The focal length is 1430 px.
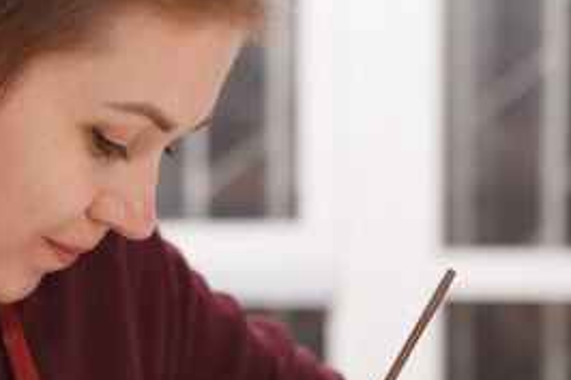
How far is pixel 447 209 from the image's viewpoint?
3143 millimetres

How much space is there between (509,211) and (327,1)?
0.61 metres

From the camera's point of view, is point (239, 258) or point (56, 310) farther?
point (239, 258)

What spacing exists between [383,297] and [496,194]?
12.8 inches

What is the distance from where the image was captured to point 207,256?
3.27 meters

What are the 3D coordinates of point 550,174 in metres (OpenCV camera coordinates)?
(0.55, -0.03, 3.09)

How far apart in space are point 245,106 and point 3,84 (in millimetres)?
2262

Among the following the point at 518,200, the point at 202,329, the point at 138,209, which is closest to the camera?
the point at 138,209

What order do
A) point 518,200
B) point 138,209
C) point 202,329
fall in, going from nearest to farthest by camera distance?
1. point 138,209
2. point 202,329
3. point 518,200

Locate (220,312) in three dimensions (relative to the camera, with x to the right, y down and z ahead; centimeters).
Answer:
(-7, 12, 144)

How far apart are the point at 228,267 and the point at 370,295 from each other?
13.5 inches

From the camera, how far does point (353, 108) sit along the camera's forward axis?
3154 millimetres

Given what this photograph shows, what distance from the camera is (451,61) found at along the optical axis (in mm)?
3160

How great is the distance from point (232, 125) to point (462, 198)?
55cm

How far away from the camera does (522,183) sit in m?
3.10

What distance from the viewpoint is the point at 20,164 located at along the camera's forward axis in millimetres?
1049

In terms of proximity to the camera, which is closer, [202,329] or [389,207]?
[202,329]

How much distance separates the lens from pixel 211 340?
142 cm

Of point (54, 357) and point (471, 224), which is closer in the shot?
point (54, 357)

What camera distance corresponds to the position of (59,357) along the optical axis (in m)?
1.26

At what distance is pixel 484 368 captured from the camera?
3.13 m

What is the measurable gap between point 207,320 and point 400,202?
1716 mm

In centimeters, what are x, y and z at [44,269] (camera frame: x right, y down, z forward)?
(-19, 6, 111)
